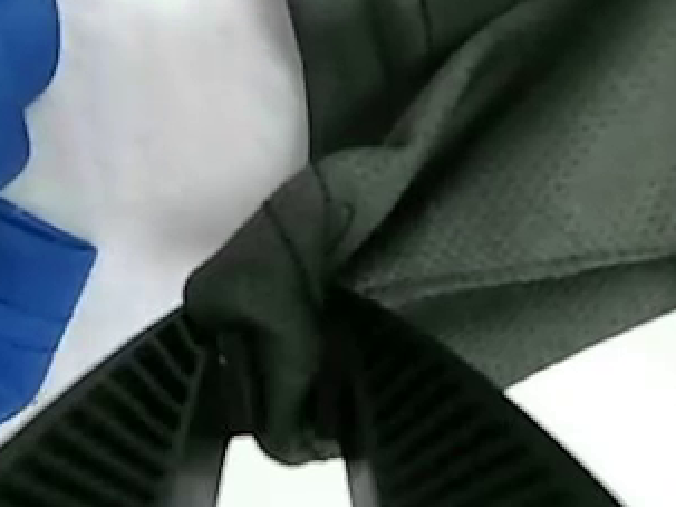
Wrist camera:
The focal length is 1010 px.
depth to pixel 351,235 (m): 0.13
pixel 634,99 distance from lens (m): 0.12
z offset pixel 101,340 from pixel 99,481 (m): 0.06
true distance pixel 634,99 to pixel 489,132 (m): 0.02
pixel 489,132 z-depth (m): 0.13
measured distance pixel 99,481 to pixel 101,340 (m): 0.06
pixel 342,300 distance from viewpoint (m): 0.13
